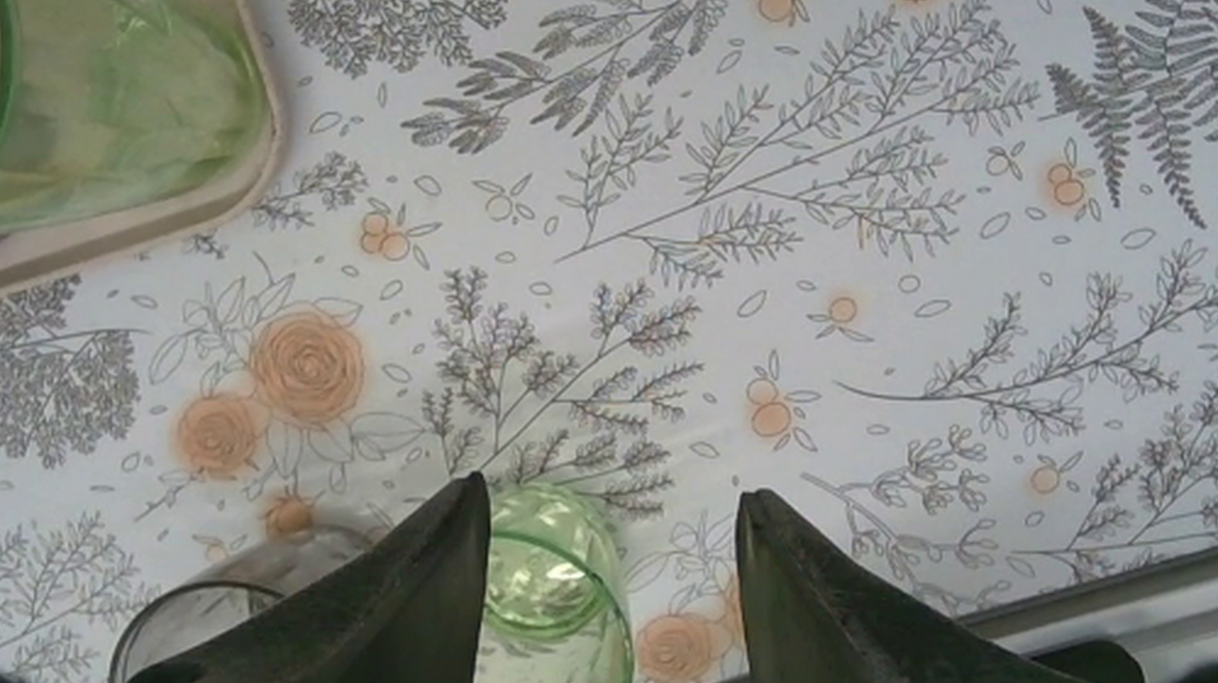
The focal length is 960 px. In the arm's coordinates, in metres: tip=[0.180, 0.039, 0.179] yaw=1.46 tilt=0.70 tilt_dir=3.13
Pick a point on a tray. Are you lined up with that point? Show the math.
Tray: at (262, 154)
Going straight down, the gripper lands at: (660, 352)
Gap right in the picture ≈ -0.129 m
Gap up in the picture ≈ 0.063 m
Picture right, in the arm's axes = (cos(yaw), sin(yaw)) = (cos(1.46), sin(1.46)) = (0.111, 0.994)
Picture up, in the arm's axes = (-sin(yaw), cos(yaw)) = (-0.994, 0.111)
Move = gap right × picture right + gap up × picture up = -0.129 × (0.111, 0.994) + 0.063 × (-0.994, 0.111) = (-0.077, -0.121) m
New position = tip + move = (0.180, 0.039) + (-0.077, -0.121) = (0.103, -0.082) m
Length of the move = √((-0.077)² + (-0.121)²) = 0.143 m
Lined up (within 0.02 m)? 0.143 ≥ 0.02, so no
